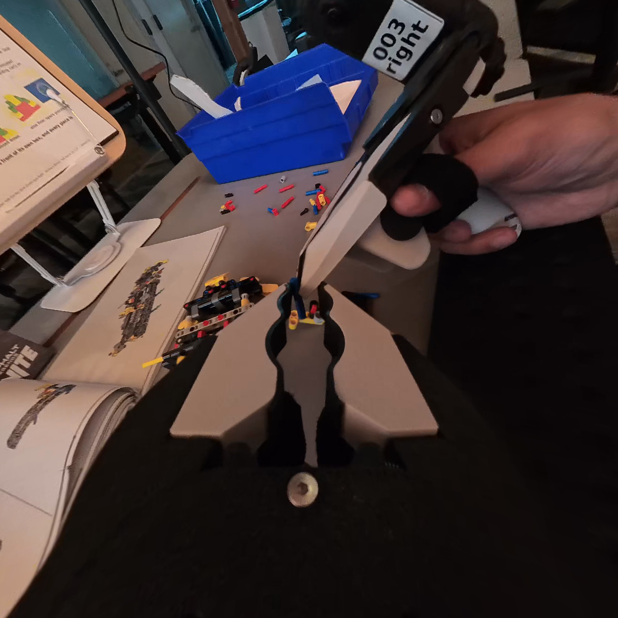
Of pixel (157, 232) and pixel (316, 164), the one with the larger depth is pixel (157, 232).
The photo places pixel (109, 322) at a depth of 0.352 meters.
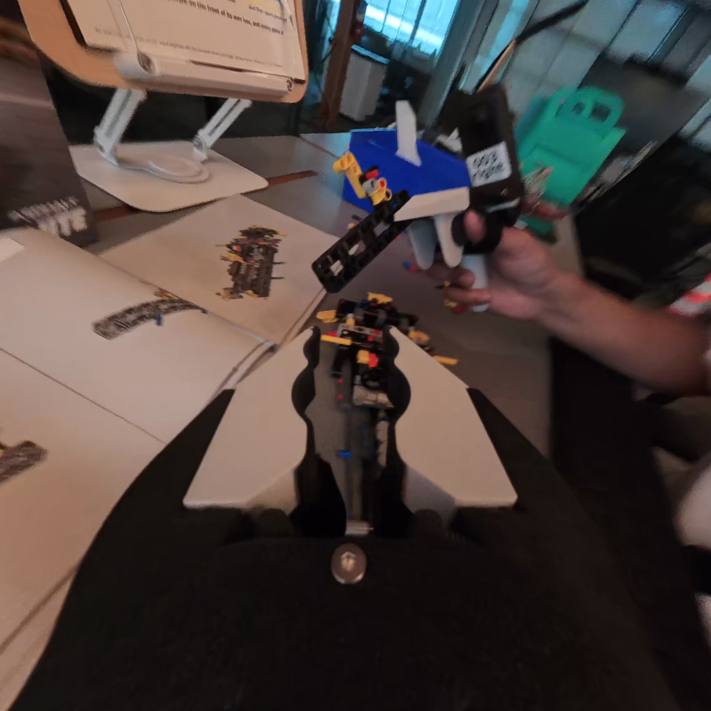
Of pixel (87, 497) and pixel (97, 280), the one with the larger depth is pixel (97, 280).
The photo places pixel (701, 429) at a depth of 0.406 meters.
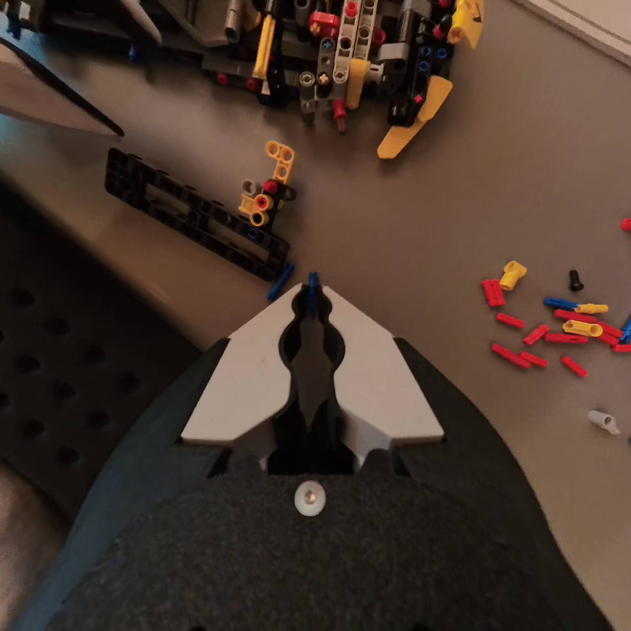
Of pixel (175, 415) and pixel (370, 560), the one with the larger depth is pixel (175, 415).
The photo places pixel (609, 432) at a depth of 0.153 meters.
